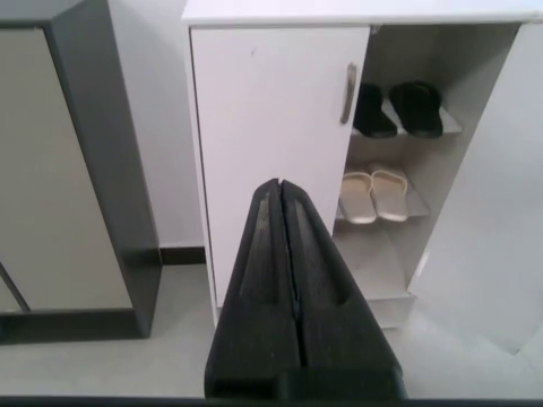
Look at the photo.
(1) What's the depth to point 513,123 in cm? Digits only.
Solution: 62.1
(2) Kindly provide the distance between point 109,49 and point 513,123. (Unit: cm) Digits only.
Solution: 71.7
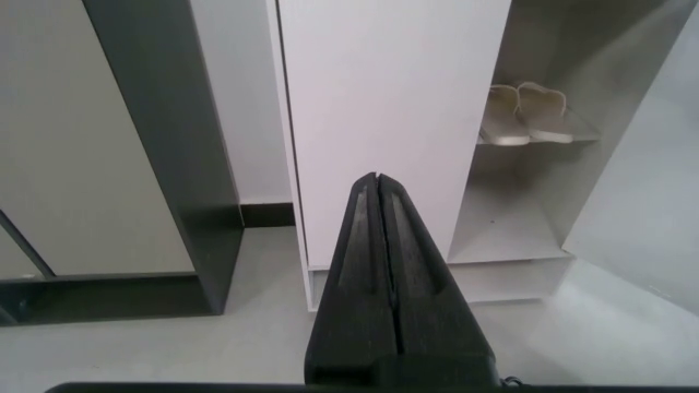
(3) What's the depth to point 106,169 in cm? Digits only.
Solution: 49.4
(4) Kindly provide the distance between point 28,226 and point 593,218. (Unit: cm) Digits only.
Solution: 89.1
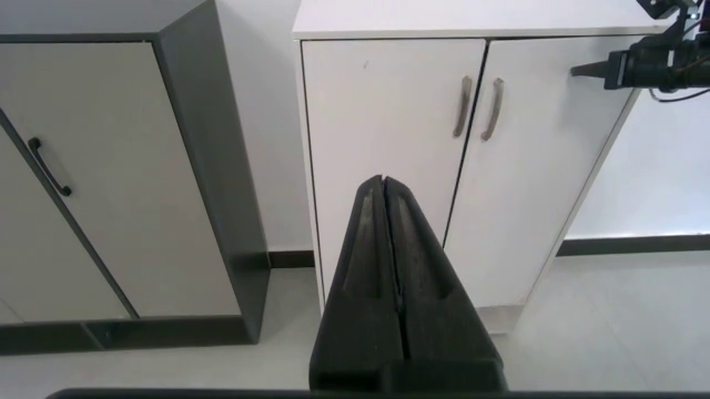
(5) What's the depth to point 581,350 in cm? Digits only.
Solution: 96.2
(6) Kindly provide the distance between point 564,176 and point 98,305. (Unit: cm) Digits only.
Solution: 99.9
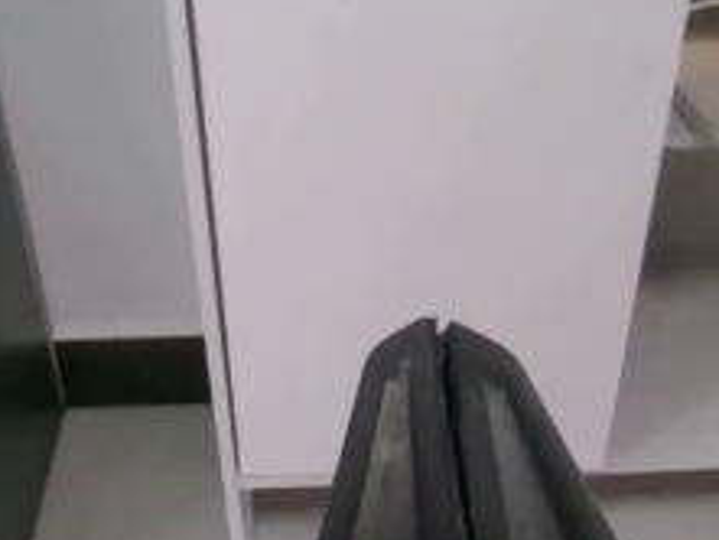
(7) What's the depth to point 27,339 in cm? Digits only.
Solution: 88.2
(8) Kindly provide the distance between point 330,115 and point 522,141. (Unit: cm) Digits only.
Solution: 10.2
